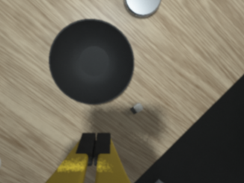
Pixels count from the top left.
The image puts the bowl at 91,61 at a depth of 45.5 cm.
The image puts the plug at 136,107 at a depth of 48.5 cm.
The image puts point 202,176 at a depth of 152.9 cm.
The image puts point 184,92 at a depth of 50.0 cm.
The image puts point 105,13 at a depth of 43.3 cm.
